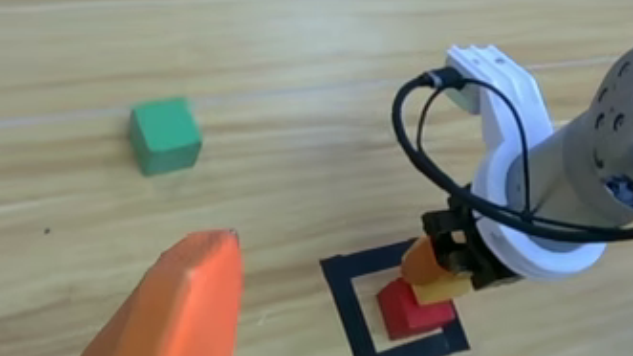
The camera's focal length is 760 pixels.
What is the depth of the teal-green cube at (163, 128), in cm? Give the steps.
Actual span: about 5.1 cm
Edge pixels: (158, 102), (172, 170)
Span in pixels = sqrt((172 - 158)^2 + (170 - 102)^2) = 69 px
Depth = focal length * actual span / span in pixels = 760 * 5.1 / 69 = 56.2 cm
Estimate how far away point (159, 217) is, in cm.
56.0
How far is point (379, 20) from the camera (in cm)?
72.7
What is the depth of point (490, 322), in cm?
63.8
